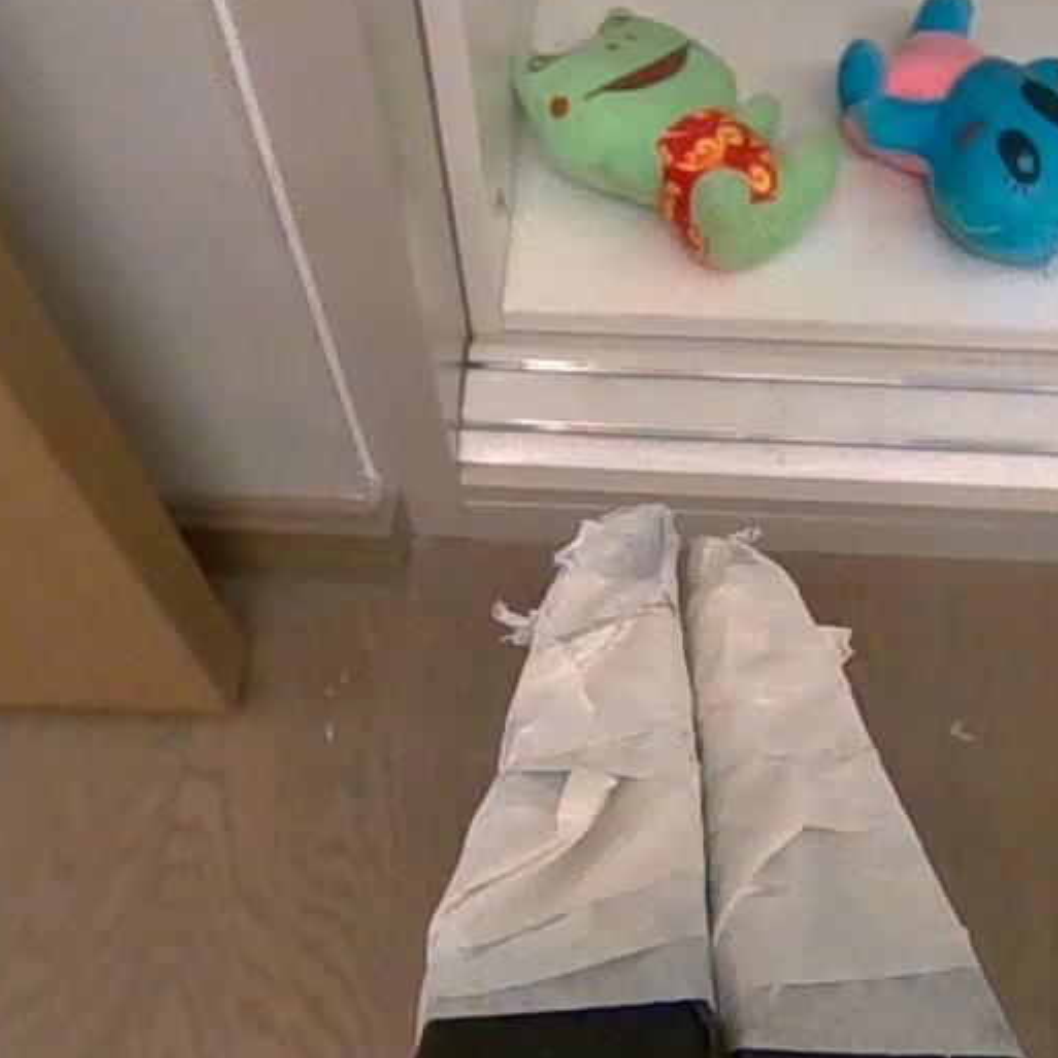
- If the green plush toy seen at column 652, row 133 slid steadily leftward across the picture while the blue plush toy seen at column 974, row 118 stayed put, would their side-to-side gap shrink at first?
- no
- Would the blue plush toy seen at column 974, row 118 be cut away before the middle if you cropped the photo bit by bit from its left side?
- no
